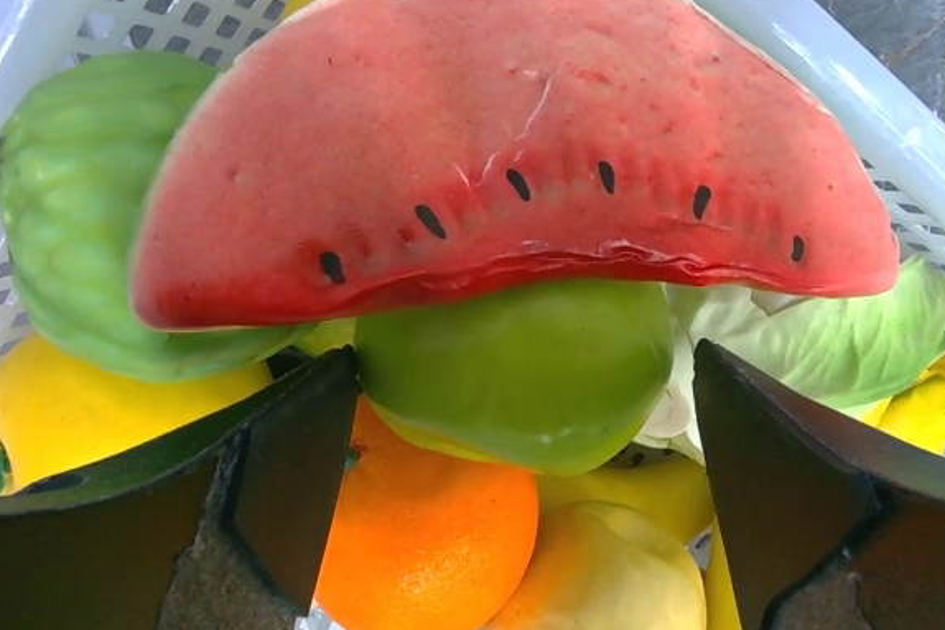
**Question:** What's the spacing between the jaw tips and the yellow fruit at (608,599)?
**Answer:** 0.089 meters

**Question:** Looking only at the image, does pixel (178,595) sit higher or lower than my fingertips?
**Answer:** lower

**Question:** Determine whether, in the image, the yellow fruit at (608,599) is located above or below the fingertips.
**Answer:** below

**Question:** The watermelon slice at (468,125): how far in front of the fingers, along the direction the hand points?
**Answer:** 0.011 meters

